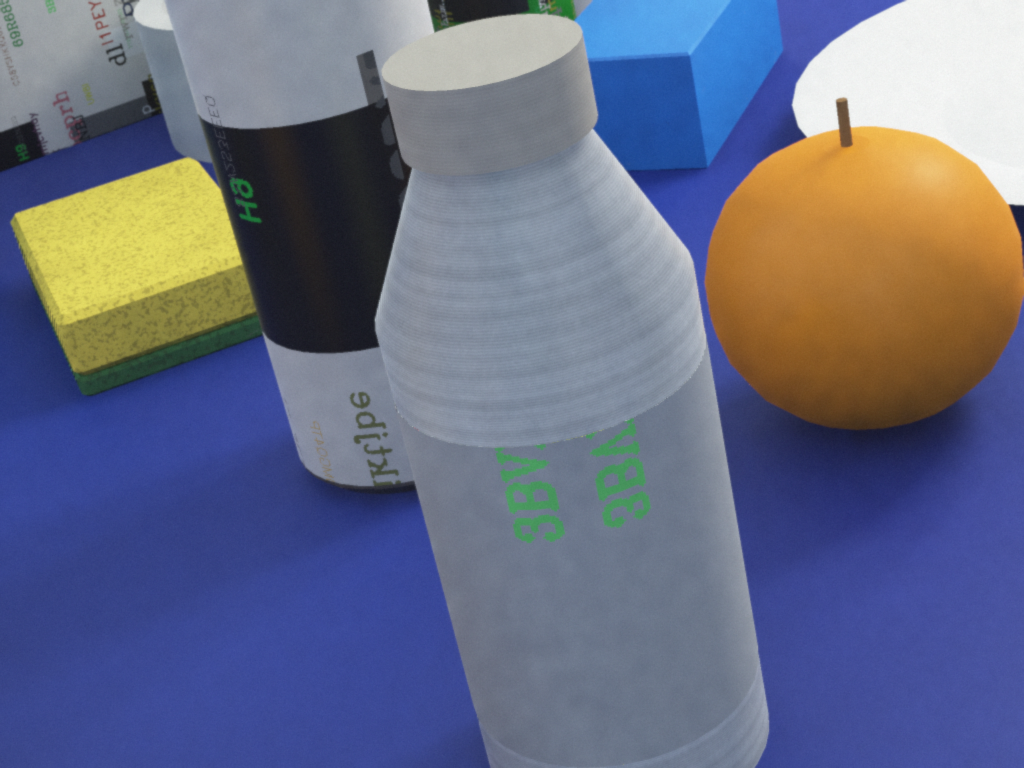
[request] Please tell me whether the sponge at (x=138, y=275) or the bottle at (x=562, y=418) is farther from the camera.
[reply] the sponge
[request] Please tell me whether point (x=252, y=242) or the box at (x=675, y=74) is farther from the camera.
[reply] the box at (x=675, y=74)
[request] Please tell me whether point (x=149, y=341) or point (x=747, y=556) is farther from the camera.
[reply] point (x=149, y=341)
